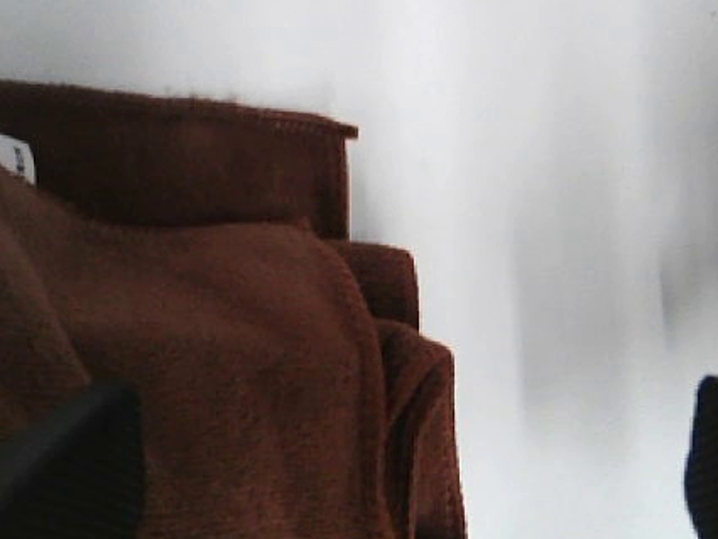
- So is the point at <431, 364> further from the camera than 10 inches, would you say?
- no
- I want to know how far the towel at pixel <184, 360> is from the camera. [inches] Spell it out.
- seven inches
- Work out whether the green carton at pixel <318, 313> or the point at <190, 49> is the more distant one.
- green carton not visible
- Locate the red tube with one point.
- no red tube in this image
